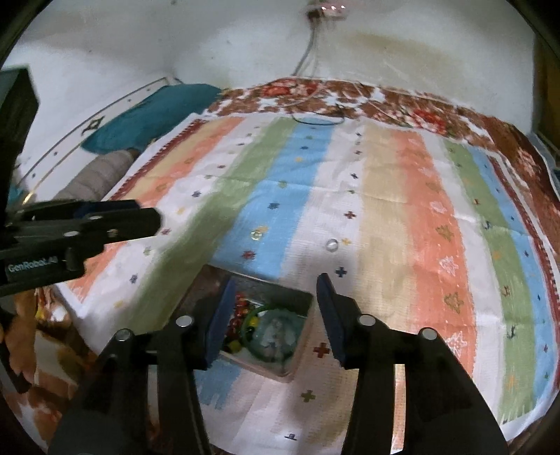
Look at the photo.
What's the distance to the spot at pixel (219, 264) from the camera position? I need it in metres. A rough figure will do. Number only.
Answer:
0.33
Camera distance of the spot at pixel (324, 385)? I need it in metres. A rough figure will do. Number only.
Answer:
0.19
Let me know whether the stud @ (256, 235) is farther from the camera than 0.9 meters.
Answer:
No.
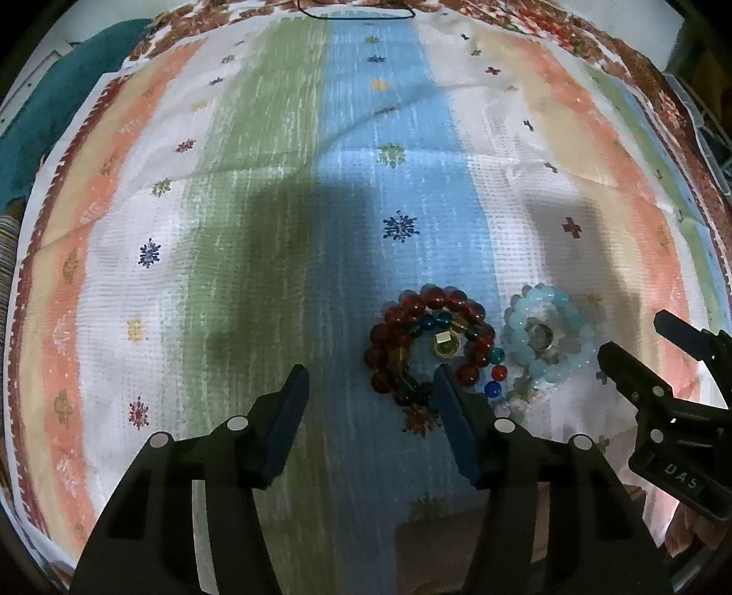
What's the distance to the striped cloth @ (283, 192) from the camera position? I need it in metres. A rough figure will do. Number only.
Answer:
0.18
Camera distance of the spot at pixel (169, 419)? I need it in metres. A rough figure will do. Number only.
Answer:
0.13
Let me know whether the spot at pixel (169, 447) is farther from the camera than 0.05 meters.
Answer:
Yes.
